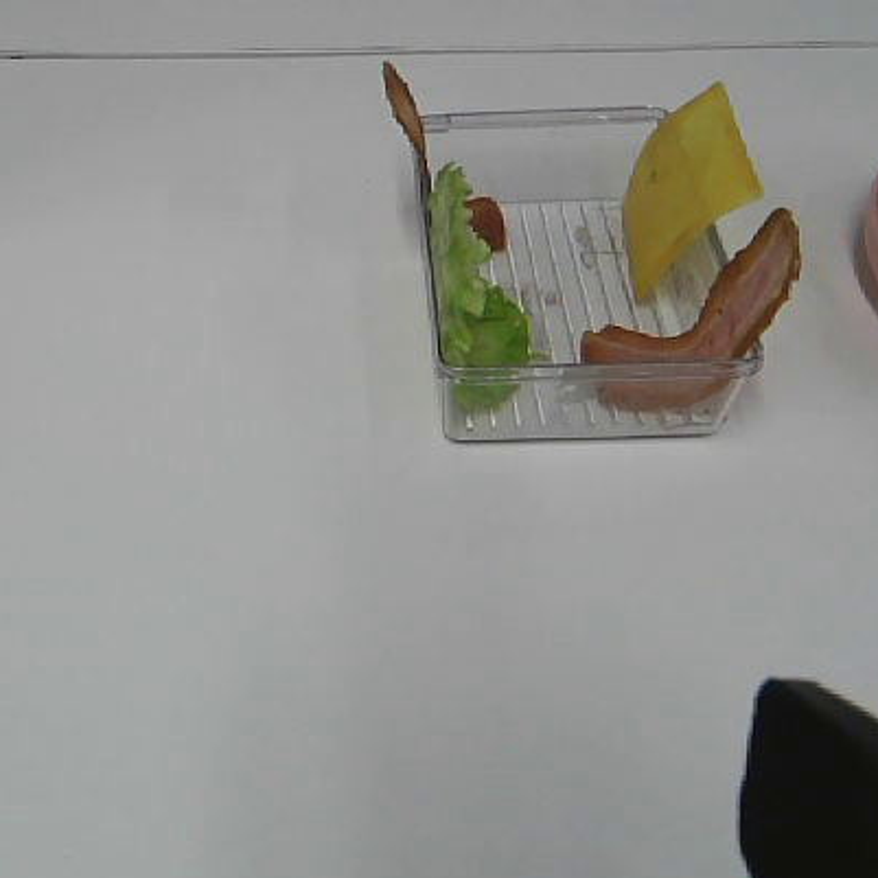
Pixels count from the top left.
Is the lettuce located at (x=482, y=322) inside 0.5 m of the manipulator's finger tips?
Yes.

